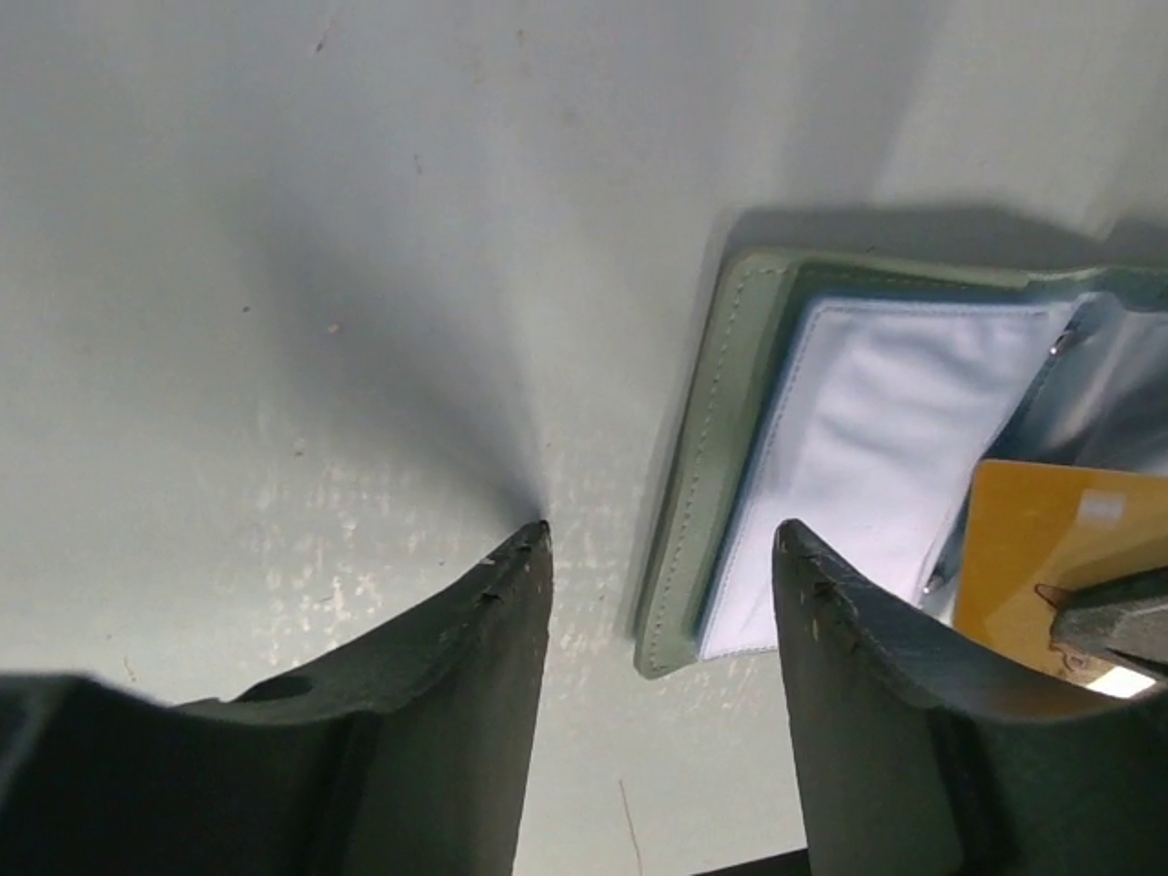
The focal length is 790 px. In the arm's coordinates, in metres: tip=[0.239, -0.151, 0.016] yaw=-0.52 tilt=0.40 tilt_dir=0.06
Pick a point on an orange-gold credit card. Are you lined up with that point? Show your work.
Orange-gold credit card: pixel (1074, 528)
Where the gripper would land: (644, 507)
Gap right in the image ≈ 0.096 m
Gap up in the image ≈ -0.019 m
Image right, in the arm's axes = (cos(yaw), sin(yaw)) = (cos(-0.52), sin(-0.52)) = (0.868, -0.497)
Image up, in the arm's axes = (-sin(yaw), cos(yaw)) = (0.497, 0.868)
Move = gap right · image right + gap up · image up = 0.096 · (0.868, -0.497) + (-0.019) · (0.497, 0.868) = (0.074, -0.064) m
Target = tip + move = (0.239, -0.151) + (0.074, -0.064) = (0.313, -0.215) m
Distance to move = √(0.074² + (-0.064)²) = 0.098 m
Lined up (within 0.02 m)? 0.098 ≥ 0.02, so no
